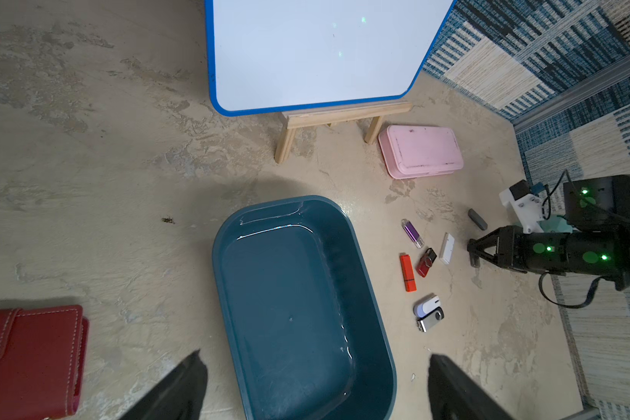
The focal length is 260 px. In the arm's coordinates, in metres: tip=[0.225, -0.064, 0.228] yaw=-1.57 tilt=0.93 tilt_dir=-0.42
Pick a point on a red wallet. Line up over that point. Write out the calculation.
Red wallet: at (24, 347)
Spot straight below the gripper: (238, 342)
Offset right in the picture ≈ -0.148 m
Offset up in the picture ≈ -0.002 m
Picture right, in the arm's axes = (cos(yaw), sin(yaw)) = (cos(-1.57), sin(-1.57)) = (0.001, -1.000)
Picture up, in the arm's axes = (-sin(yaw), cos(yaw)) = (1.000, 0.001)
Move = offset right × picture right + offset up × picture up = -0.148 × (0.001, -1.000) + (-0.002) × (1.000, 0.001) = (-0.002, 0.148) m
Target = tip + move = (0.225, -0.064) + (-0.002, 0.148) = (0.223, 0.084) m
Distance to move = √((-0.002)² + 0.148²) = 0.148 m
Lined up before the move (within 0.02 m)? 0.148 ≥ 0.02, so no
